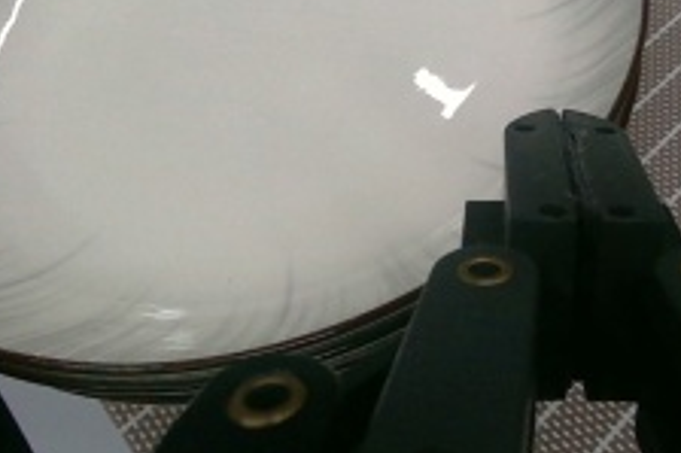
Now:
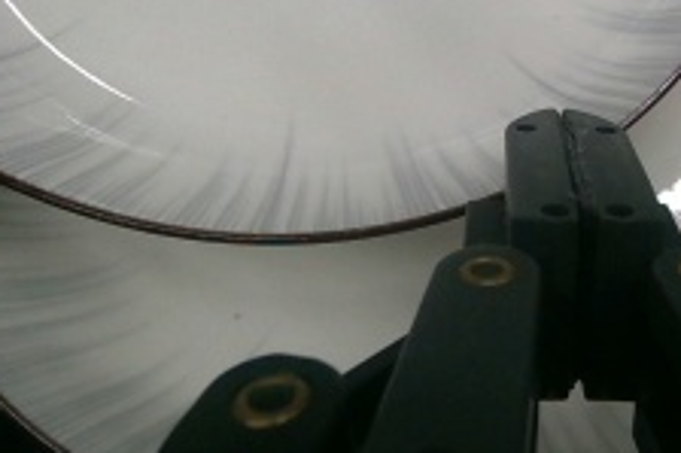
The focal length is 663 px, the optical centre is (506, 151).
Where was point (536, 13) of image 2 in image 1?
[378, 21]
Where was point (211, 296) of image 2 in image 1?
[112, 268]
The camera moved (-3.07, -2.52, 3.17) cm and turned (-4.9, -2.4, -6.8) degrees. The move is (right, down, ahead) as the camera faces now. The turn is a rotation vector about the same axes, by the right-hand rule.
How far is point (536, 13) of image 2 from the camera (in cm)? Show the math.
Match in image 1: (378, 21)
Lens distortion: small
Corrected for the turn = (378, 21) rotated by (4.9, 2.4, 6.8) degrees = (424, -51)
Parallax in x = 424 - 536 = -112 px
Pixels from centre = 424 - 506 = -82 px
Depth = (focal length · move right - pixels from centre · move ahead) / parallax = (663 · (-3.07) - (-82) · 3.17) / (-112) = (-2035.41 - (-259.94)) / (-112) = -1775.47 / (-112) = 15.9 cm
